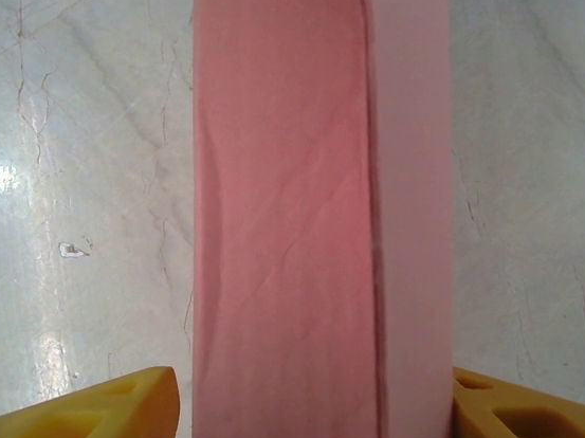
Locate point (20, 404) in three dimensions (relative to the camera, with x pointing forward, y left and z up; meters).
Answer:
(0.160, 0.108, -0.074)

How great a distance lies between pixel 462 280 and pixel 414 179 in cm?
12.6

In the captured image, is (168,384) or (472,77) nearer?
(168,384)

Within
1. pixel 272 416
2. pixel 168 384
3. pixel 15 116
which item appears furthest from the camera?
pixel 15 116

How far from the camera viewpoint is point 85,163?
6.57 inches

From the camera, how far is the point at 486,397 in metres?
0.072

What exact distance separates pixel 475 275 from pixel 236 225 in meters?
0.143

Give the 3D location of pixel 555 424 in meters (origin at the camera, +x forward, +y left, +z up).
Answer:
(0.067, -0.043, -0.034)

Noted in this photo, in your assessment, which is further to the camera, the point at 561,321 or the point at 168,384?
the point at 561,321

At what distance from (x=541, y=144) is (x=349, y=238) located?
0.160m

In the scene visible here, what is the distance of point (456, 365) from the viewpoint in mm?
177

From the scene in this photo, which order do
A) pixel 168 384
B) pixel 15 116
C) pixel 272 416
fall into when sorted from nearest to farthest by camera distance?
pixel 272 416, pixel 168 384, pixel 15 116

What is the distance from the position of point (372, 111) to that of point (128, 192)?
127mm

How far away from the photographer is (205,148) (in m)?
0.073

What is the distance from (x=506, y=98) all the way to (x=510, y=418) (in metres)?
0.155

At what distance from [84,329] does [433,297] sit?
146 mm

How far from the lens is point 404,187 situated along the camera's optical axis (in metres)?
0.070

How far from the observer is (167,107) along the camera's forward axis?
0.171m

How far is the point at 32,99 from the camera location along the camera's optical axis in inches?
6.53

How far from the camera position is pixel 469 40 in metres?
0.184

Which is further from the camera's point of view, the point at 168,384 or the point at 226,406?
the point at 168,384

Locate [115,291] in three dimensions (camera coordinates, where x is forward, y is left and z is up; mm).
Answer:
(166, 71, -29)

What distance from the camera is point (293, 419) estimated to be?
6.6 centimetres
